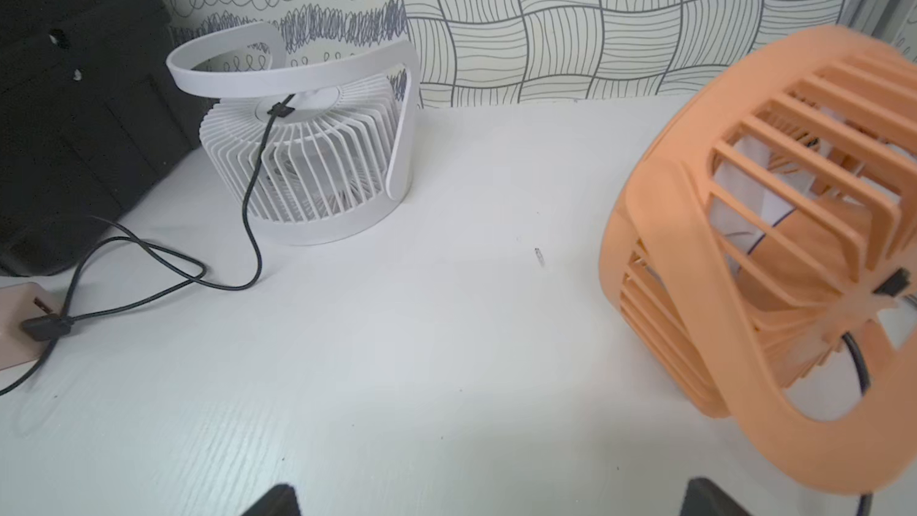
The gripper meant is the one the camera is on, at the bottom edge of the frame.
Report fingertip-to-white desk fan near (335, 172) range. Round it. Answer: About 23 centimeters.
